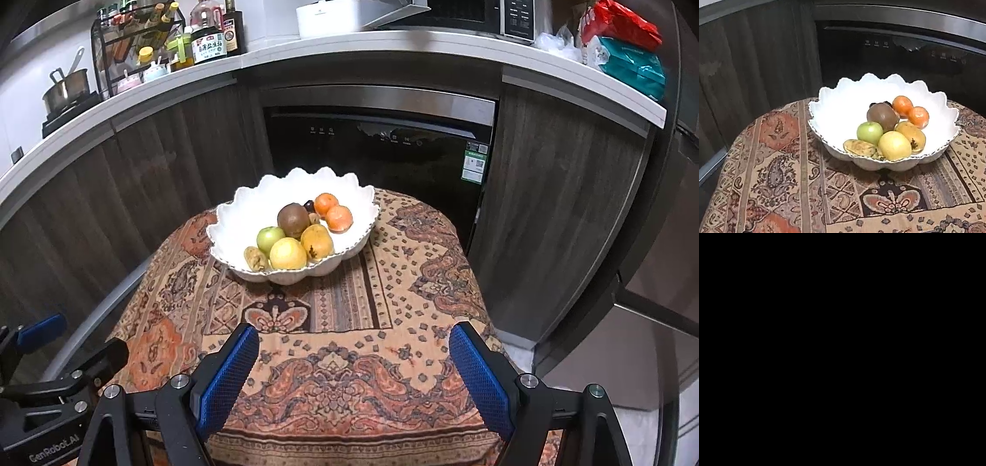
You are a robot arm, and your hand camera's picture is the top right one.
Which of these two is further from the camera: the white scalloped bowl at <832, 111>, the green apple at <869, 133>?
white scalloped bowl
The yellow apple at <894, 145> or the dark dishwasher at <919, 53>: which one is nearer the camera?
yellow apple
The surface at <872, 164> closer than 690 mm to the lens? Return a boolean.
True
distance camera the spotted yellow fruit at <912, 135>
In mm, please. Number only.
399
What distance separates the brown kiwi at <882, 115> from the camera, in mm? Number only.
442
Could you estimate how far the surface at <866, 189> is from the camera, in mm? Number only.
359
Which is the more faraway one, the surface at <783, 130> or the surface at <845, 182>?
surface at <783, 130>
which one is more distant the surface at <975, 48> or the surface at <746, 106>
surface at <746, 106>
